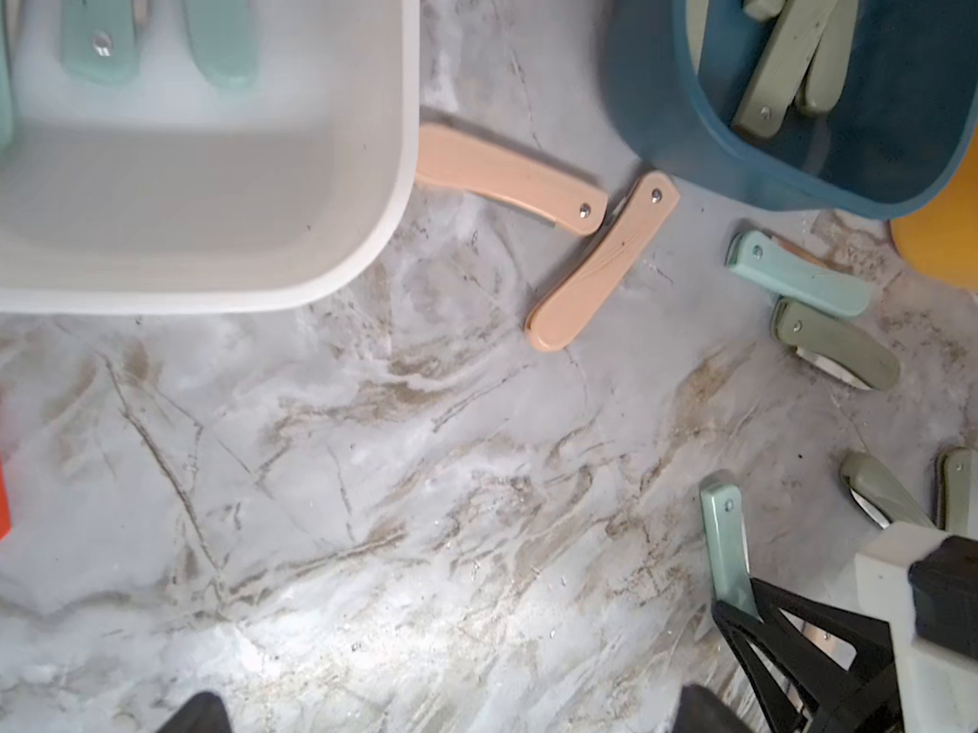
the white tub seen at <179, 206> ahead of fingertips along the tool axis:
156 millimetres
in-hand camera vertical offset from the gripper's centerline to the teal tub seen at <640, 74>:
94 millimetres up
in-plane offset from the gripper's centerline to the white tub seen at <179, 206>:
101 millimetres to the left, 52 millimetres up
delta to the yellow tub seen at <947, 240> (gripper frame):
257 millimetres to the right, 24 millimetres up, 233 millimetres forward
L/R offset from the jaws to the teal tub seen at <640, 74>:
74 millimetres to the right
